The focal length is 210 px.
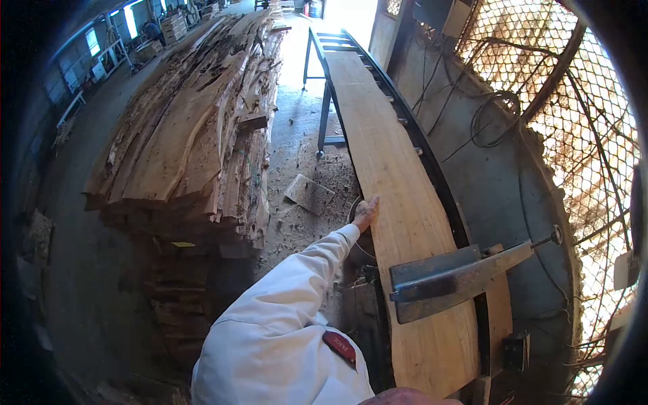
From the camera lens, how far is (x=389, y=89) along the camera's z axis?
1115 mm

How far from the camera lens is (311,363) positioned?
0.190 metres

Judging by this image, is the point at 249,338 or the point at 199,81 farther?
the point at 199,81

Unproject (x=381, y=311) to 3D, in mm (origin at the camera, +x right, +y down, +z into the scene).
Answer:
(170, 327, 613)

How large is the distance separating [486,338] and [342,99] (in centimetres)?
126.9

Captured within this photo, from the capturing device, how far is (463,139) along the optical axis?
1.158m

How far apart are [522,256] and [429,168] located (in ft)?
1.781

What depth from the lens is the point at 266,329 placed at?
0.604ft

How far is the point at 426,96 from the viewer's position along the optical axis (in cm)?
143.5

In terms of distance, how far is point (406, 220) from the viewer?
2.314 ft

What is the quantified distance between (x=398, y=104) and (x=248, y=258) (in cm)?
151.1

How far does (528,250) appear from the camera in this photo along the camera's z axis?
1.483 ft

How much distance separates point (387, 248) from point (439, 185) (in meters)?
0.383

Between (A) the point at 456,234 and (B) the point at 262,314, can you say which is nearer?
(B) the point at 262,314

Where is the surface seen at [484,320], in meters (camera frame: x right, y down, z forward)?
(0.604, 0.424, 0.556)

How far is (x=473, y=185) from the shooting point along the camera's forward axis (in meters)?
1.146

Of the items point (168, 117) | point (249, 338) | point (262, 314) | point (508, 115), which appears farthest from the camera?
point (508, 115)

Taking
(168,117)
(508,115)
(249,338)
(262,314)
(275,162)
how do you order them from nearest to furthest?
(249,338) < (262,314) < (168,117) < (508,115) < (275,162)

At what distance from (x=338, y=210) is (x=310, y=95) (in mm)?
1819

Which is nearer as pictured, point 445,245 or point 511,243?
point 445,245

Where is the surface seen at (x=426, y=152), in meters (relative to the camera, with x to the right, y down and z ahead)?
(0.455, -0.284, 0.877)

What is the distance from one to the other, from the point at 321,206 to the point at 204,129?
1.200m

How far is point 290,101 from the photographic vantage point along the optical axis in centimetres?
243.1
